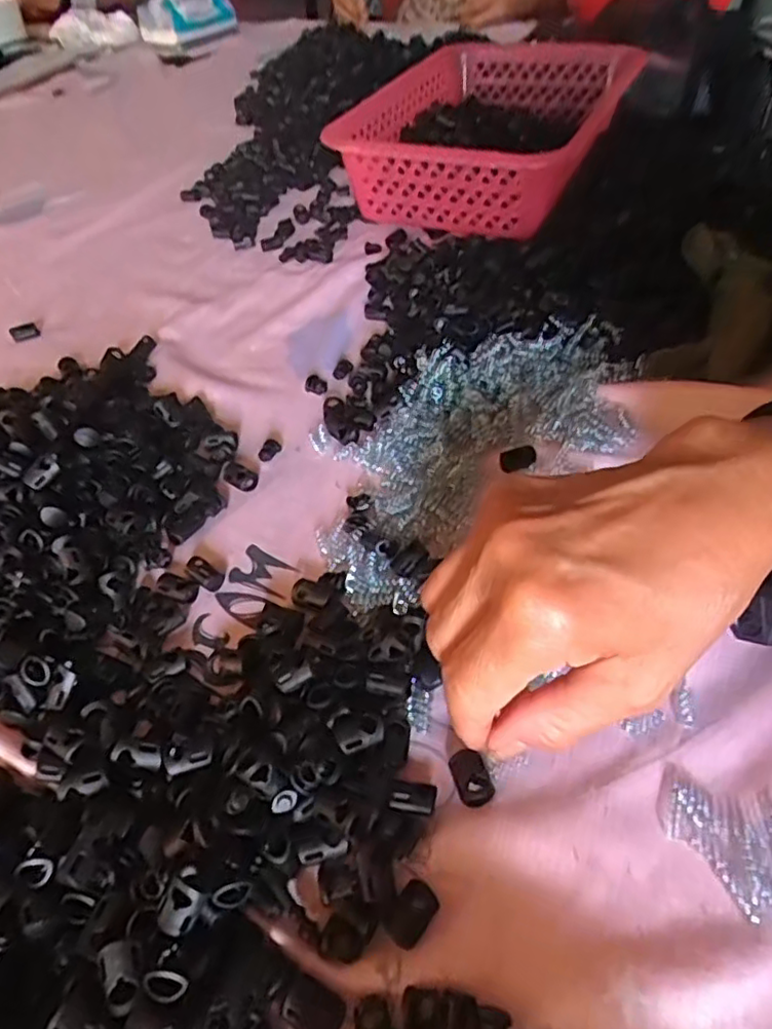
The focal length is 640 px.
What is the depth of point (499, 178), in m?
0.568
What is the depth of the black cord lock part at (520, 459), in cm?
37.2
